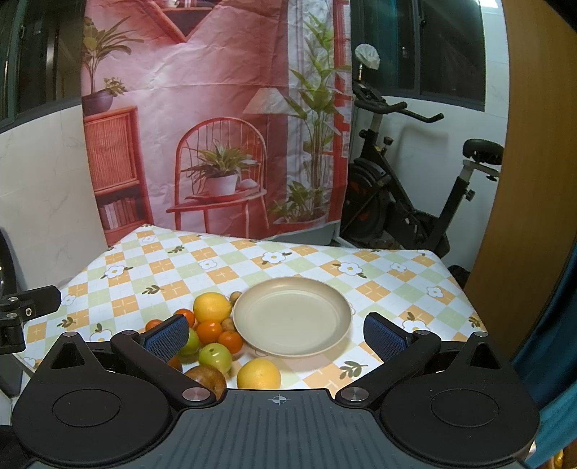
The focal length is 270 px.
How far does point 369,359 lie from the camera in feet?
1.198

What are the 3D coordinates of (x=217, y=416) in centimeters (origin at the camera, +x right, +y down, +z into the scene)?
(-1.3, 3.5, 4.9)

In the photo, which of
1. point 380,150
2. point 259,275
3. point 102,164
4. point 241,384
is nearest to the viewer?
point 241,384

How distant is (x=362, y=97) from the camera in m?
1.163

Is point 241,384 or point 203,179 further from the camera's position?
point 203,179

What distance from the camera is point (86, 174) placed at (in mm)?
978

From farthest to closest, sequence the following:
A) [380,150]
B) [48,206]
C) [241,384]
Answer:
1. [380,150]
2. [48,206]
3. [241,384]

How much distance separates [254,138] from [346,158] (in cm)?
55.2

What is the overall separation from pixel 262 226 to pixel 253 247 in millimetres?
627

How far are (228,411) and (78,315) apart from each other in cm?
54.6

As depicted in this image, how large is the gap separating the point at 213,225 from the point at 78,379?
3.719ft

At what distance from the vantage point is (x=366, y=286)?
53.1cm

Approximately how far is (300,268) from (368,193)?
0.995 meters

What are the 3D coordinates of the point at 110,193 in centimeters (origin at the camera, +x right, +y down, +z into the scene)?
(-61.6, -21.8, 84.9)

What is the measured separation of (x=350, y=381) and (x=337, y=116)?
1.257 metres

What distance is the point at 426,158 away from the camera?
1303 millimetres

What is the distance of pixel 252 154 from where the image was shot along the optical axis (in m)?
1.103

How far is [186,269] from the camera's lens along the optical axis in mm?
584

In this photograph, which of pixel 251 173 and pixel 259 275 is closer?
pixel 259 275

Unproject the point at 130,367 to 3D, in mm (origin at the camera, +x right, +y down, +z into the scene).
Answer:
(-45, 36, 69)

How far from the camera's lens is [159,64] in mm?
727

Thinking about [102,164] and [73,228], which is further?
[73,228]

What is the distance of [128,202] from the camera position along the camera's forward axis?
2.966ft
